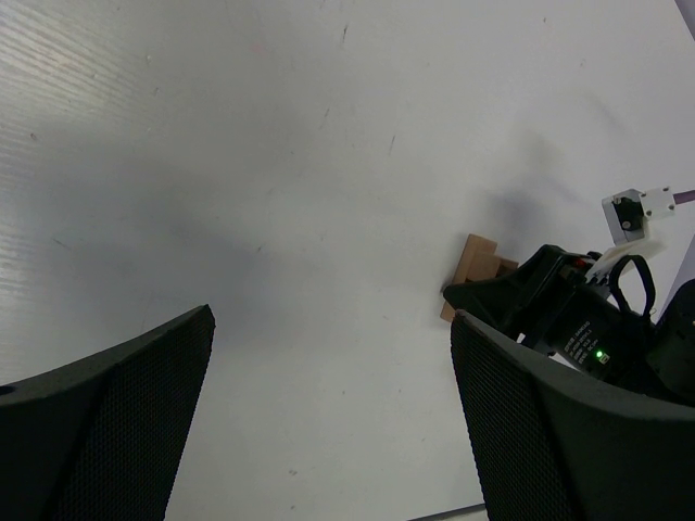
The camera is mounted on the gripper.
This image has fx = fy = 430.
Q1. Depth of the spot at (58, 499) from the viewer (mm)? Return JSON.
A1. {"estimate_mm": 72}

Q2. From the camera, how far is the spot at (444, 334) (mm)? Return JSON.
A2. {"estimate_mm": 442}

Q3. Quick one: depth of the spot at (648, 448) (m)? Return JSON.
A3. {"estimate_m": 0.051}

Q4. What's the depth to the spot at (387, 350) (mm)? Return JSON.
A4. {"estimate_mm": 401}

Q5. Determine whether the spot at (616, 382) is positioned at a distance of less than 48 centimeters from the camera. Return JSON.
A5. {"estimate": true}

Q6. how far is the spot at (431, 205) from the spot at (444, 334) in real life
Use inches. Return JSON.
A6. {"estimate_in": 5.6}

